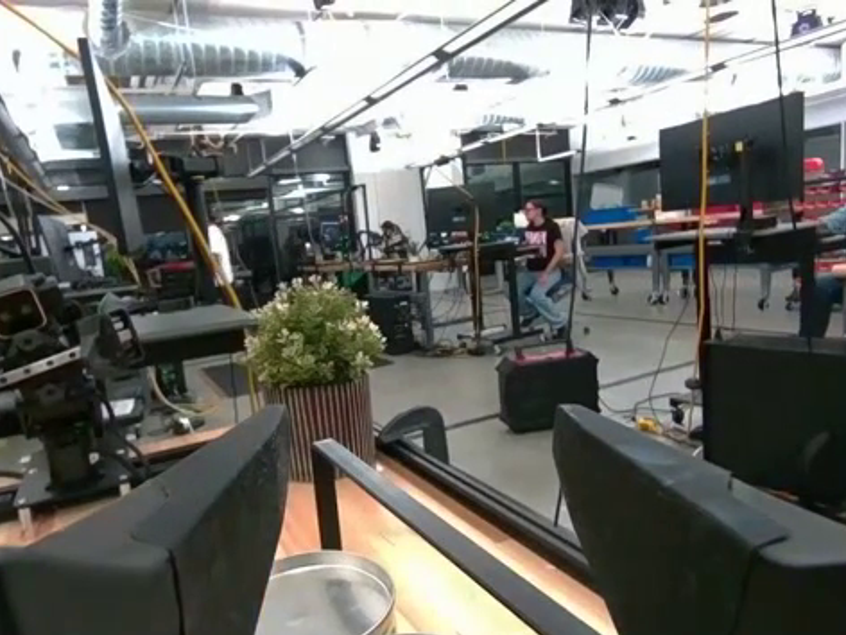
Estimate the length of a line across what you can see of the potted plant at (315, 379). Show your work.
Physical size ≈ 14.6 cm
Endpoints: (266, 399), (380, 353)
Size in the image = √((380 - 266)² + (399 - 353)²) = 123 px
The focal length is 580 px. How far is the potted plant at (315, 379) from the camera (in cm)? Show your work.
Distance from the camera = focal length · physical size / size in the image = 580 · 14.6 / 123 = 68.8 cm
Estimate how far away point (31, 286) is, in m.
0.550
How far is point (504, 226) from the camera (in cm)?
529.0
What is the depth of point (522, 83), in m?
5.361
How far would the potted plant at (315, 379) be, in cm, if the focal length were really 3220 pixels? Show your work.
Distance from the camera = focal length · physical size / size in the image = 3220 · 14.6 / 123 = 382.2 cm
